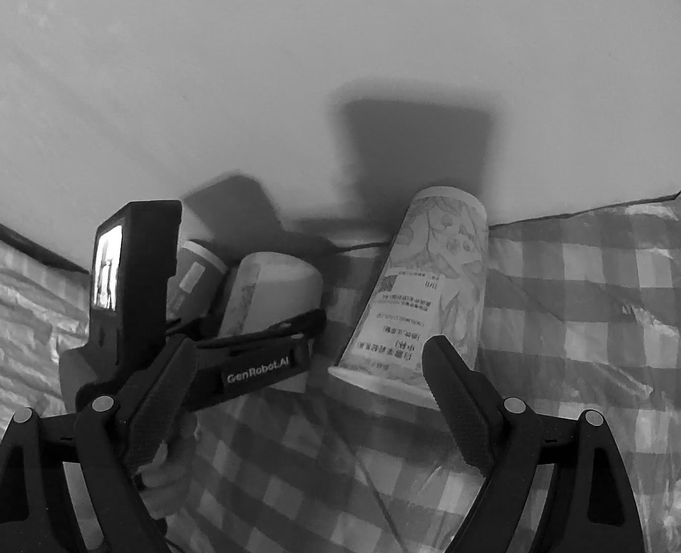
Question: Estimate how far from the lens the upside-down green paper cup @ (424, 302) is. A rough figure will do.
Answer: Approx. 155mm.

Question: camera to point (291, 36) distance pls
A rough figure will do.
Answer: Approx. 117mm.

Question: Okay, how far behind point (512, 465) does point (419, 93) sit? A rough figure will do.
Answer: Approx. 87mm.

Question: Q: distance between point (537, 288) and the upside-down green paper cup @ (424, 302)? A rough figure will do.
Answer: Approx. 106mm.

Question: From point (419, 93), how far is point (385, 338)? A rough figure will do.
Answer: Approx. 126mm.

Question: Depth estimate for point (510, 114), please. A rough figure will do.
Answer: Approx. 141mm.

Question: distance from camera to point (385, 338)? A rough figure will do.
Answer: Approx. 152mm.

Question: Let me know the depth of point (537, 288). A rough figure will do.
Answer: Approx. 193mm.

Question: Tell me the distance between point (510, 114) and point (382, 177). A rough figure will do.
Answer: Approx. 97mm.

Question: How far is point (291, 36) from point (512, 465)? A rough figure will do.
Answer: Approx. 179mm.

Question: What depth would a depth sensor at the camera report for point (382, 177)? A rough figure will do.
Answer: Approx. 208mm.

